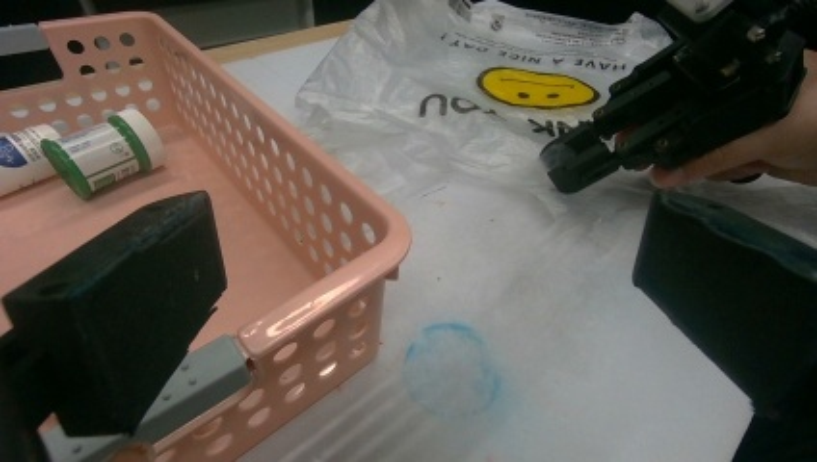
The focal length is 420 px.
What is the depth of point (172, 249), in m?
0.068
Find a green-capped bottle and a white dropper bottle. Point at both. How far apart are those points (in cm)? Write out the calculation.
Green-capped bottle: at (106, 151), depth ≈ 25.5 cm
White dropper bottle: at (20, 160), depth ≈ 25.3 cm
Difference in the image plane ≈ 5.2 cm
Depth difference = 25.5 - 25.3 = 0.2 cm
Straight-line distance = √(difference in the image plane² + depth difference²) = √(5.2² + 0.2²) = 5.2 cm
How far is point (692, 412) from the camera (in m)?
0.185
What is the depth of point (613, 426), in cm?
17.8
